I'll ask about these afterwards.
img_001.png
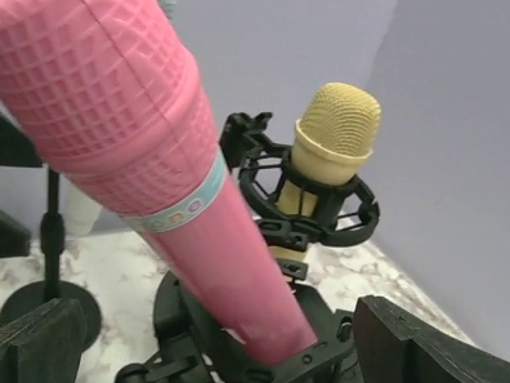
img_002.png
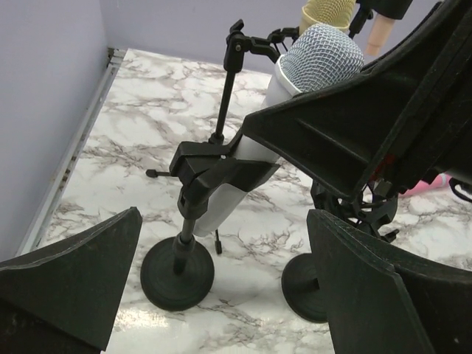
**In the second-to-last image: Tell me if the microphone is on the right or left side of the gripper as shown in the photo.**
Left.

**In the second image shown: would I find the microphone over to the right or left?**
Right.

